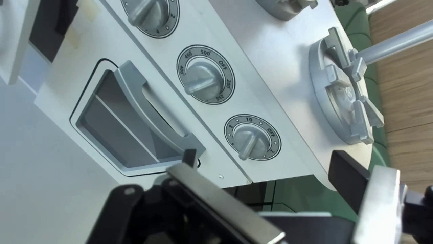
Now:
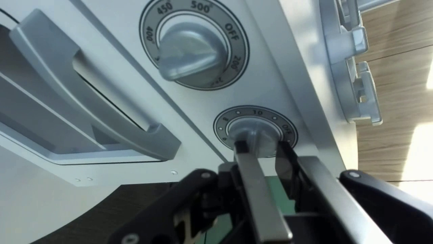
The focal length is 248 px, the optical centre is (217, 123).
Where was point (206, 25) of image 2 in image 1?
[209, 62]
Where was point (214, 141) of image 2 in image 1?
[227, 146]
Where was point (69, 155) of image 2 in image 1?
[134, 168]
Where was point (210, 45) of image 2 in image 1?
[211, 72]
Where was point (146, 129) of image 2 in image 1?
[182, 136]
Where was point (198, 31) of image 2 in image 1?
[205, 65]
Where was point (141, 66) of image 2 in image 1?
[178, 90]
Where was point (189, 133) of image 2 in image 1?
[210, 139]
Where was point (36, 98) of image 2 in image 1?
[120, 120]
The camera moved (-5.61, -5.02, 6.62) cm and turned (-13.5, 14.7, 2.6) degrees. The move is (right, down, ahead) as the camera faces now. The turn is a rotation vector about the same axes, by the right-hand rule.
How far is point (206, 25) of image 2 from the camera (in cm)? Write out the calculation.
Match in image 1: (209, 62)
Lens distortion: small
Corrected for the turn = (209, 62) rotated by (13.5, -14.7, -2.6) degrees = (134, -8)
Parallax in x = 134 - 206 = -72 px
Pixels from centre = 134 - 217 = -83 px
Depth = (focal length · move right - pixels from centre · move ahead) / parallax = (248 · (-5.61) - (-83) · 6.62) / (-72) = (-1391.28 - (-549.46)) / (-72) = -841.82 / (-72) = 11.7 cm
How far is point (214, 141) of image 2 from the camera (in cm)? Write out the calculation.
Match in image 1: (227, 146)
Lens distortion: small
Corrected for the turn = (227, 146) rotated by (13.5, -14.7, -2.6) degrees = (162, 88)
Parallax in y = 88 - 141 = -53 px
Pixels from centre = 88 - 123 = -35 px
Depth = (focal length · move down - pixels from centre · move ahead) / parallax = (248 · (-5.02) - (-35) · 6.62) / (-53) = (-1244.96 - (-231.7)) / (-53) = -1013.26 / (-53) = 19.1 cm
